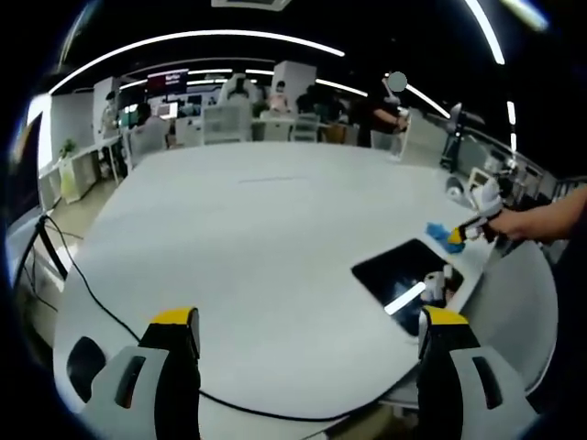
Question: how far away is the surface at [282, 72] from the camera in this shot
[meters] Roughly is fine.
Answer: 2.74 m.

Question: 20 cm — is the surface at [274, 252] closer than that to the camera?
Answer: Nope.

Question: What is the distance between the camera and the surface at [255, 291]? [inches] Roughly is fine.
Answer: 10 in.

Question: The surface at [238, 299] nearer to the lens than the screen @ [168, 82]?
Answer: Yep.

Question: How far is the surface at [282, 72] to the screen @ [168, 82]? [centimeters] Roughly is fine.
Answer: 201 cm.

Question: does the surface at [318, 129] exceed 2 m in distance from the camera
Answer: Yep.

